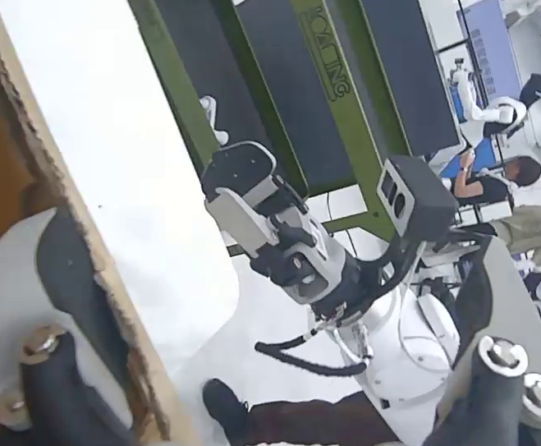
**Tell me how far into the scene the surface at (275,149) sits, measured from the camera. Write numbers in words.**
One hundred eighteen centimetres

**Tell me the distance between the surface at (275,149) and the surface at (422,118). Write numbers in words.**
Fifty-one centimetres

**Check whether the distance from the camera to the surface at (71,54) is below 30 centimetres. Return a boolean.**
False

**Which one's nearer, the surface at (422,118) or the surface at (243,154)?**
The surface at (243,154)

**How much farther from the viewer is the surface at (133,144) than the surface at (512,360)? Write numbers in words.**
Thirty-eight centimetres

